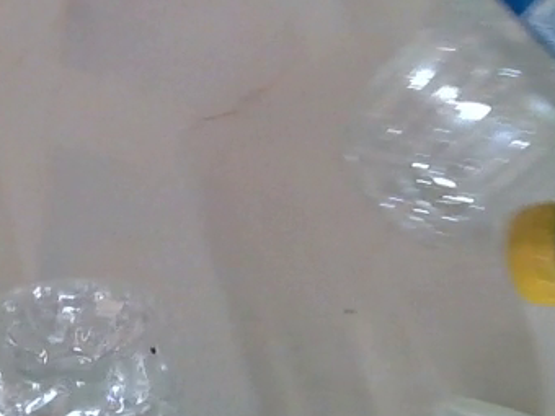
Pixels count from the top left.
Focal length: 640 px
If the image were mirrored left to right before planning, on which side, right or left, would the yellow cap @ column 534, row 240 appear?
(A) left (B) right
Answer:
A
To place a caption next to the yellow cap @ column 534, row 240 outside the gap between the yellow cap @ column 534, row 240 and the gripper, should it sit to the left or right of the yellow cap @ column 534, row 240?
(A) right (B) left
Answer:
A
